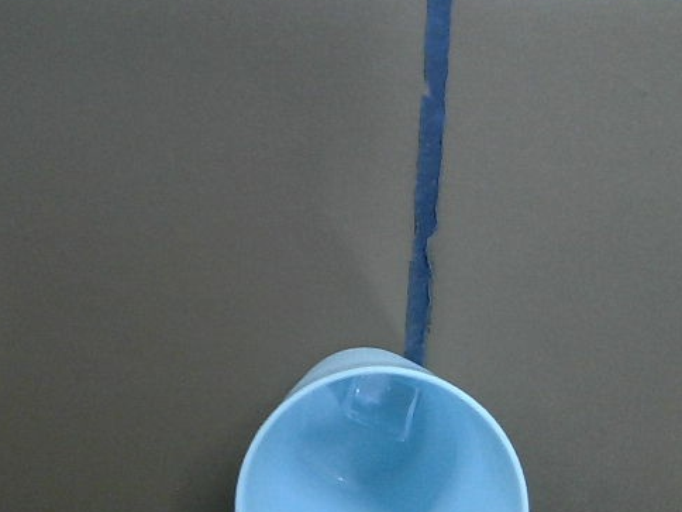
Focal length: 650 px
> How far from the camera would you say point (x=546, y=222) is?
a: 52 centimeters
b: 12 centimeters
c: 25 centimeters
c
> What's the distance from my viewpoint to point (x=496, y=274)?
a: 14 centimeters
b: 25 centimeters
b
> How far away does point (x=472, y=378) sit from the point where this was shot?
a: 49 centimeters
b: 26 centimeters
c: 13 centimeters
b
> Calculate the distance from point (x=639, y=395) to point (x=546, y=222).
a: 4 centimeters
b: 8 centimeters
b
> Give the 3D distance separating point (x=364, y=419) and point (x=110, y=110).
a: 15 centimeters
b: 11 centimeters
a
> Point (x=469, y=216) — depth?
a: 8 centimeters
b: 14 centimeters
c: 25 centimeters
c
